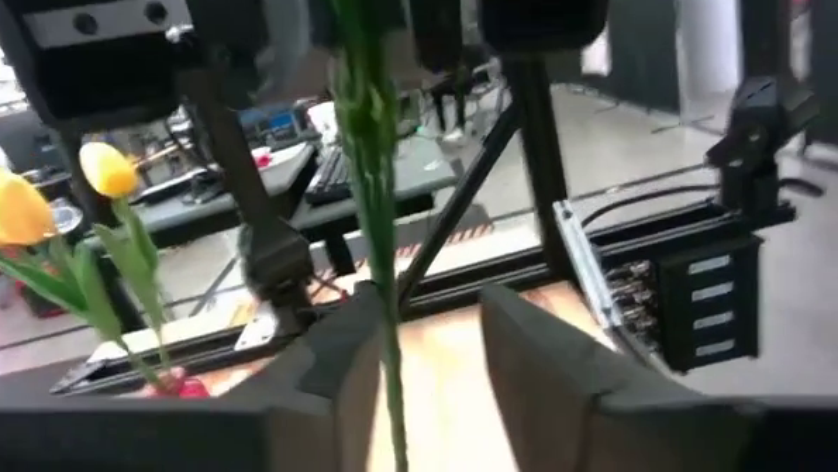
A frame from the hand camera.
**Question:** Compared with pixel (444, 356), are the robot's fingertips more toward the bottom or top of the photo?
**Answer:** Top

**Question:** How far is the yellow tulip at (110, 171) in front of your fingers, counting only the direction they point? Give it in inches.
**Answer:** Approx. 9.5 in

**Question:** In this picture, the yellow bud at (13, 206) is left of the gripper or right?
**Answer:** Left

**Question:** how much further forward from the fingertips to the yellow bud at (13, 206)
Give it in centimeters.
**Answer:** Approx. 16.1 cm

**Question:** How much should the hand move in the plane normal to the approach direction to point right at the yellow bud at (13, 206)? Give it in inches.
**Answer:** Left 9.4 in / down 1.1 in

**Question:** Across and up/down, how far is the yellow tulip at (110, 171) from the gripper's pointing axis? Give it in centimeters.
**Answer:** Left 22.6 cm / down 2.6 cm

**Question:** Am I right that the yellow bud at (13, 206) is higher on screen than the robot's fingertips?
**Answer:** Yes

